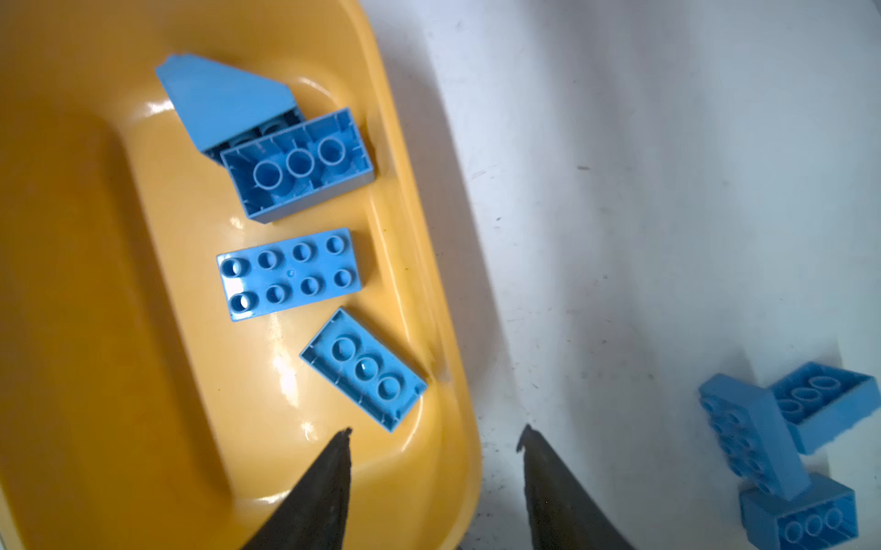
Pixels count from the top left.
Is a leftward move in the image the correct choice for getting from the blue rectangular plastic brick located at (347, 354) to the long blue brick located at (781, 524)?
No
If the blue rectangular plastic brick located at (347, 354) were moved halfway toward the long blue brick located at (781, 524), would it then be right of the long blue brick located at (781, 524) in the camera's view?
No
